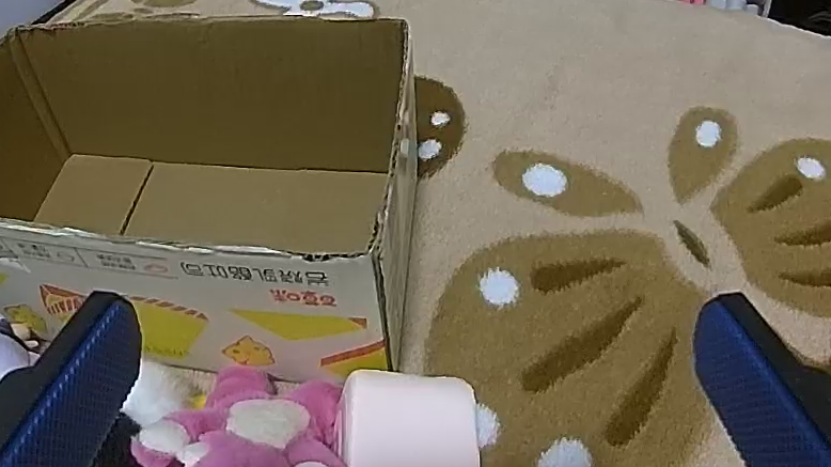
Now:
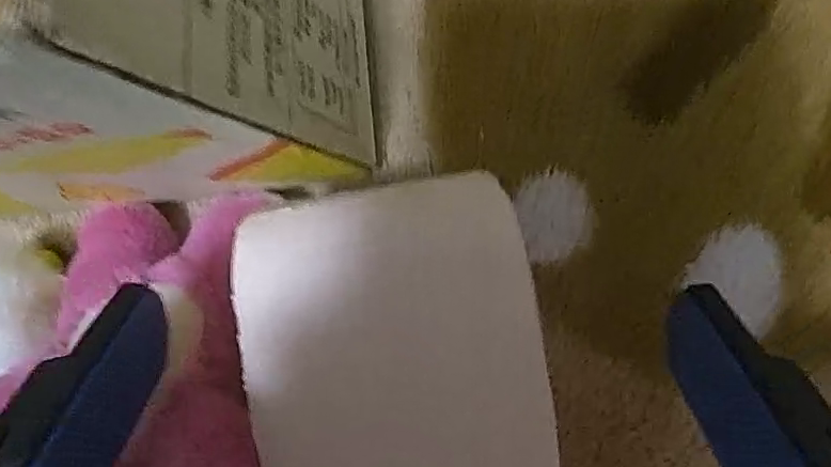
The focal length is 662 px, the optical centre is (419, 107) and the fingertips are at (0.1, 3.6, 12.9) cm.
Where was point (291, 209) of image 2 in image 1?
[380, 373]
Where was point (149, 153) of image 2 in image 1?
[324, 330]
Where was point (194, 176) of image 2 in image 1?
[314, 359]
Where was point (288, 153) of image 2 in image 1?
[375, 357]
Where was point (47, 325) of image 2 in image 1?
[195, 401]
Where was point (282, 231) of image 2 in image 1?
[379, 379]
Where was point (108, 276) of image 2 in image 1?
[248, 392]
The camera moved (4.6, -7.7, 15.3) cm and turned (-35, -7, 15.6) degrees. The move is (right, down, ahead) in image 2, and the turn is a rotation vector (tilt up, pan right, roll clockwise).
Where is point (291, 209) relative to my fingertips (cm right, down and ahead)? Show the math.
In image 1: (380, 373)
Lens distortion: too large to triangulate
Estimated depth ≈ 11.4 cm
Right of the camera = (x - centre x) · depth / focal length = (291 - 419) · 11.4 / 662 = -2.2 cm
Down from the camera = (y - centre y) · depth / focal length = (209 - 107) · 11.4 / 662 = 1.8 cm
From the fingertips = (right, down, depth) - fingertips = (-2.2, 1.8, 11.4) - (0.1, 3.6, 12.9) = (-2.3, -1.8, -1.5) cm
Is that point where the fingertips would close? no
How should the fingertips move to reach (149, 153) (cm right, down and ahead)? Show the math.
In image 1: (324, 330)
Lens distortion: large, but it mostly cancels out here
Without the rotation = (324, 330) rotated by (35, 7, -15.6) degrees = (414, -77)
Disparity in x = 414 - 149 = 265 px
Pixels from centre = 414 - 419 = -5 px
Depth = (focal length · move right - pixels from centre · move ahead) / disparity = (662 · 4.6 - (-5) · 15.3) / 265 = (3045.2 - (-76.5)) / 265 = 3121.7 / 265 = 11.8 cm
Right of the camera ≈ -5.1 cm
Down from the camera ≈ 0.9 cm
From the fingertips = (right, down, depth) - fingertips = (-5.1, 0.9, 11.8) - (0.1, 3.6, 12.9) = (-5.2, -2.7, -1.1) cm
Is that point where the fingertips would close? no
